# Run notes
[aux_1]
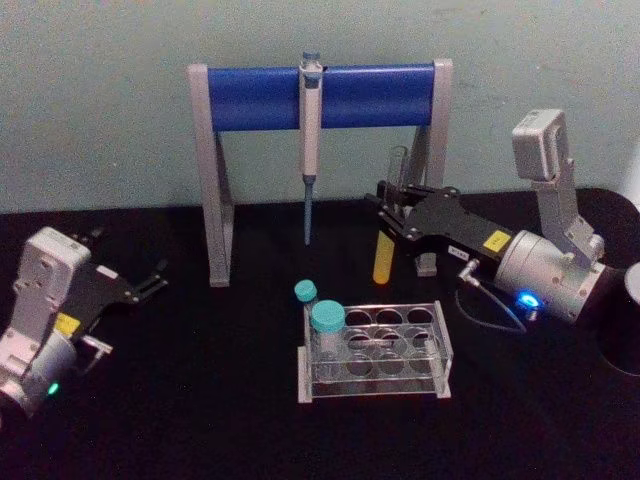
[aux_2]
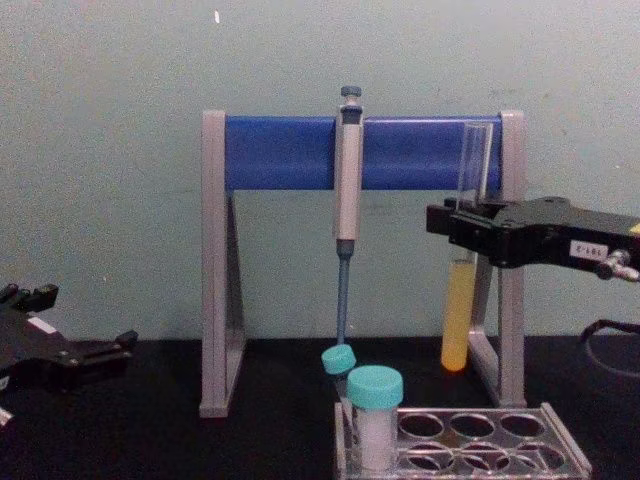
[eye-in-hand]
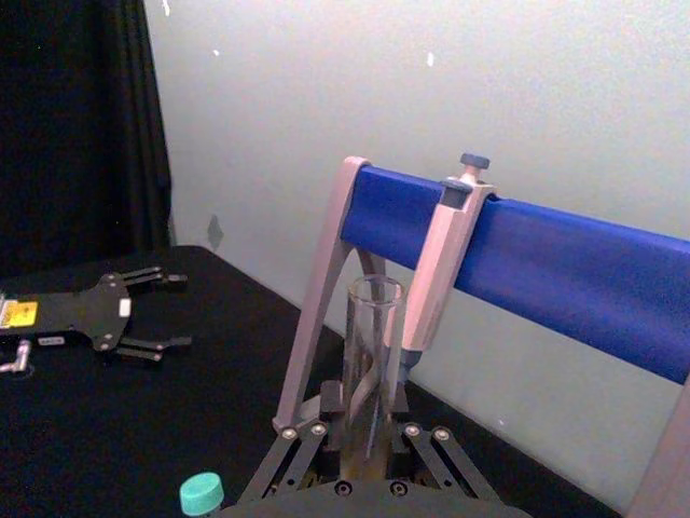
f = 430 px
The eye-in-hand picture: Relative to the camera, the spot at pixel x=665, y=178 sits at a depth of 0.293 meters.
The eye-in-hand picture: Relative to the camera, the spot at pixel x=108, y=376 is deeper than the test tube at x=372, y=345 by 0.374 meters.
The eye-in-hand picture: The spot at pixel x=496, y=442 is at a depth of 0.430 meters.
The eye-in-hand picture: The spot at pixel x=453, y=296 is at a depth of 0.451 meters.
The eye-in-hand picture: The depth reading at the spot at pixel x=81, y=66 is 0.824 meters.
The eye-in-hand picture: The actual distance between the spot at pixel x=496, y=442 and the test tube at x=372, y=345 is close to 0.381 meters.
